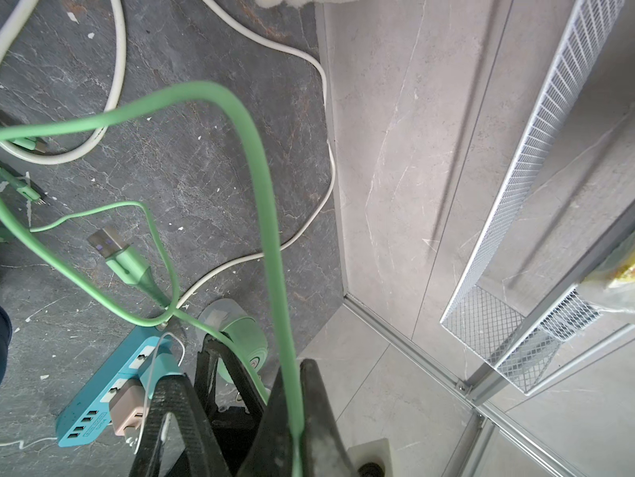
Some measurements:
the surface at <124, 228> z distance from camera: 29.0 cm
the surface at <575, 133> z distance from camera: 28.7 cm
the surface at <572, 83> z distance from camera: 22.2 cm
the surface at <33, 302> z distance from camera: 25.4 cm
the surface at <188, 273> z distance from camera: 38.4 cm
